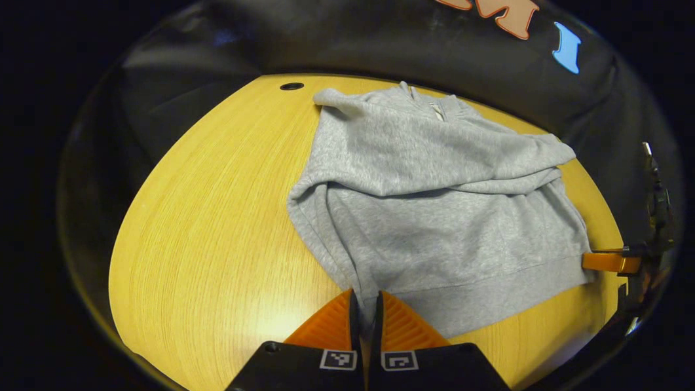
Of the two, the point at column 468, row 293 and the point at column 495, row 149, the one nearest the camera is the point at column 468, row 293.
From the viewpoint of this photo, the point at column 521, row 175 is 20.7 centimeters away.
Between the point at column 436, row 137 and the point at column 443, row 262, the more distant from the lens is the point at column 436, row 137.
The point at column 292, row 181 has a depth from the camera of 21.4 centimeters.
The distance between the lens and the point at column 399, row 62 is 40.9 centimeters.
